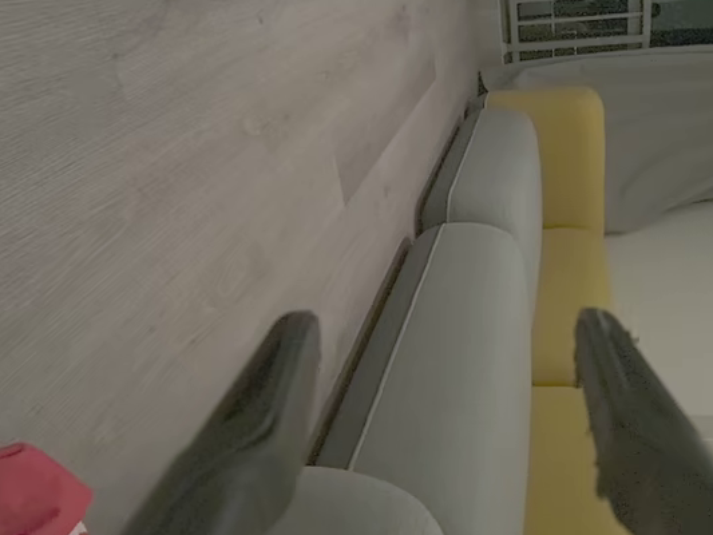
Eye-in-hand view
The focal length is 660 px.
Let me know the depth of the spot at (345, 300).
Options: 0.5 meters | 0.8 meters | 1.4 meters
1.4 meters
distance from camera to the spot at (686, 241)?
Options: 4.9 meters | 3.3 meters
3.3 meters
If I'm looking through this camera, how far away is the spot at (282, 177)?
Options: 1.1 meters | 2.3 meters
1.1 meters
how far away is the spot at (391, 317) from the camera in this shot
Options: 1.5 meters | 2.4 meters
1.5 meters
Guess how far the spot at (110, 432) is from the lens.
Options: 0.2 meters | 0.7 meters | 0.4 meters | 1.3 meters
0.7 meters
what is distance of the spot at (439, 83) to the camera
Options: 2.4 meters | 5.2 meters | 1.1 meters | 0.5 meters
2.4 meters
